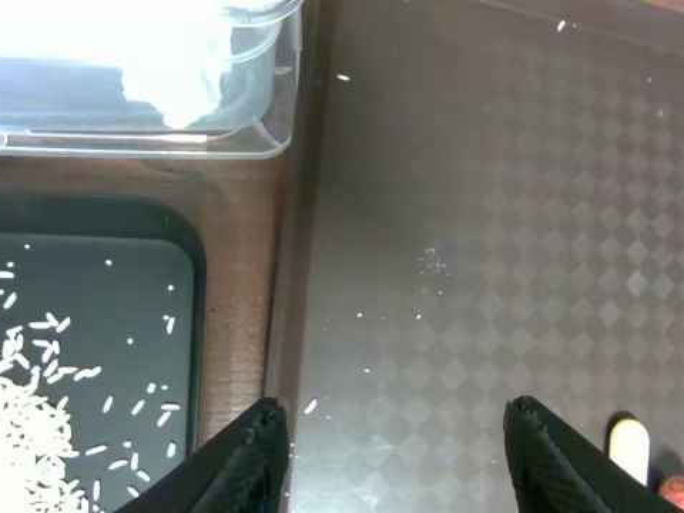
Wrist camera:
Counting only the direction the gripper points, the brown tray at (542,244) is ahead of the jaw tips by 0.153 m.
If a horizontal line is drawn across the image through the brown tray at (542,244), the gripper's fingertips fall below it.
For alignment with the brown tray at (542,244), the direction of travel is right.
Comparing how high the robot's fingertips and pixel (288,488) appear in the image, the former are higher.
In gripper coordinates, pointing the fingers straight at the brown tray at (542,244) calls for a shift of 0.080 m right and 0.030 m down.
